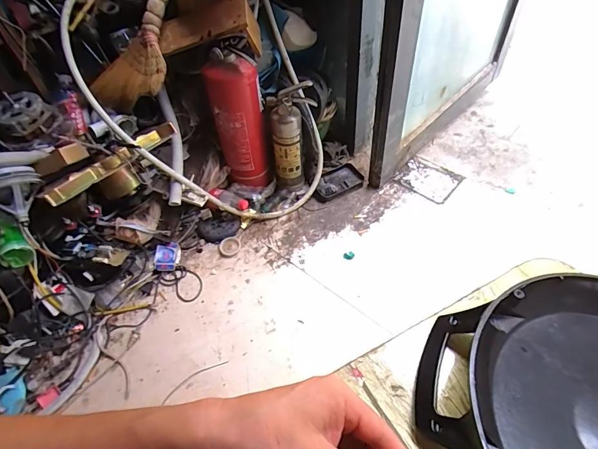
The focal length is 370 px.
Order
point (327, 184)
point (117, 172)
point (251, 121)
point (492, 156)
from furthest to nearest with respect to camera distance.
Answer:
point (492, 156) > point (327, 184) > point (251, 121) > point (117, 172)

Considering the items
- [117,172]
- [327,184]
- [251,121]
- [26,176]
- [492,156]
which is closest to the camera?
[26,176]

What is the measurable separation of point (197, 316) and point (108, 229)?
34.2 cm

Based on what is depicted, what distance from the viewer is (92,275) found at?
96.7cm

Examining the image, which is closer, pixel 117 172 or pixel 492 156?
pixel 117 172

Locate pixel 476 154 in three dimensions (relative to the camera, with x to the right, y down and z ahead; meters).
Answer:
(0.673, -0.265, 1.416)

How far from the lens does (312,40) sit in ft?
3.84

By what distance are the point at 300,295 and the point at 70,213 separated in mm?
642

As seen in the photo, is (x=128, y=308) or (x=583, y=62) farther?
(x=583, y=62)

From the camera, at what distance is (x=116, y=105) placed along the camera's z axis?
39.72 inches

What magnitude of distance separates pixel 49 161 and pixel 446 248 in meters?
1.09

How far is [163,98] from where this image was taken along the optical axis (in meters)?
1.03

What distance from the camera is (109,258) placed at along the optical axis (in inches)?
37.68

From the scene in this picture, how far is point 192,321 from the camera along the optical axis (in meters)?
0.97

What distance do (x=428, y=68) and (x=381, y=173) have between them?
35.4 centimetres

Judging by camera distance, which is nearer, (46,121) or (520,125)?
(46,121)

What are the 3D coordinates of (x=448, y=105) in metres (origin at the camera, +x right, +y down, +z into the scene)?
(0.562, -0.446, 1.407)

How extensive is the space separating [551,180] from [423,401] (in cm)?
124.3

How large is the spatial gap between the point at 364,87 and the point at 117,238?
880mm

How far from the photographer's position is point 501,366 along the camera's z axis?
0.38m

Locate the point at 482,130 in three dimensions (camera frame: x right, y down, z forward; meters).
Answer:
(0.748, -0.383, 1.525)

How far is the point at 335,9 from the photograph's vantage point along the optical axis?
1.13 metres

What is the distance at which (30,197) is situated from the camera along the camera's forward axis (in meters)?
0.92
